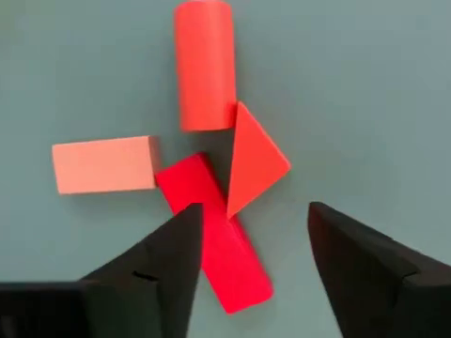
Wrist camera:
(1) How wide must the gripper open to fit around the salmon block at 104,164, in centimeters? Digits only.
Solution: 3.1
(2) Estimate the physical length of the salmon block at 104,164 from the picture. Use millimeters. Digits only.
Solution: 64
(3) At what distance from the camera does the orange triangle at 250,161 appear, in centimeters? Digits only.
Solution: 15.3
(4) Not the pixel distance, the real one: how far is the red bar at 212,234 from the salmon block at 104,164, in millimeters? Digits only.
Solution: 75
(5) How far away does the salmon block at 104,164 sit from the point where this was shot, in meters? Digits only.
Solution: 0.179
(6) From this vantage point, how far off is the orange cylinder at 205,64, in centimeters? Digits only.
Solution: 15.2
